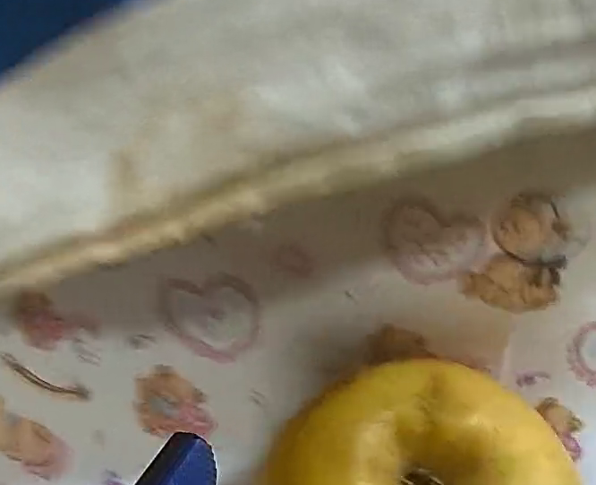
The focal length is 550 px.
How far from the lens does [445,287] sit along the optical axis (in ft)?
0.50

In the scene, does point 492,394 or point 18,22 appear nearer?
point 18,22

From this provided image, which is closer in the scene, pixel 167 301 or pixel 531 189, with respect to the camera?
pixel 531 189

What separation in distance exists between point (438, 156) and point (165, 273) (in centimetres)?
10.6

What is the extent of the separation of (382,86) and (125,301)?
0.406 feet

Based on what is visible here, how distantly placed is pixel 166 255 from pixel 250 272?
0.03 meters

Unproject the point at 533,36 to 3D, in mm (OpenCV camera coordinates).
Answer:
(37, -34, 79)

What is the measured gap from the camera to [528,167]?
0.13m

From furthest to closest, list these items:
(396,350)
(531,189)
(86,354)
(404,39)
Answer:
(86,354)
(396,350)
(531,189)
(404,39)

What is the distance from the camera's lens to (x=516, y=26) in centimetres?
7.9

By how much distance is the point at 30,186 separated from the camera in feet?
0.33

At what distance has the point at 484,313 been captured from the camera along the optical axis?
0.15 metres

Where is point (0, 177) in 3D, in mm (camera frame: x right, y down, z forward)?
(-61, -14, 100)

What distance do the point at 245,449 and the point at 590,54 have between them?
167 mm

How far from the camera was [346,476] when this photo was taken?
10.8cm

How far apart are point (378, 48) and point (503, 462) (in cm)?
8.8

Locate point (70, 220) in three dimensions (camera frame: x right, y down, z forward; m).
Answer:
(-0.044, -0.005, 0.100)

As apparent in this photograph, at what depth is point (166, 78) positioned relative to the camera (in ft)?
0.30

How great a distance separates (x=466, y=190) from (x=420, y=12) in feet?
0.21

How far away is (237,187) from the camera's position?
0.313 ft

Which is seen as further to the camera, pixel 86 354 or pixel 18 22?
pixel 86 354

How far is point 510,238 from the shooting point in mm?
140

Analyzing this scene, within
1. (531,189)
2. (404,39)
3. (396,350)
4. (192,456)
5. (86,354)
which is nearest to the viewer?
(404,39)
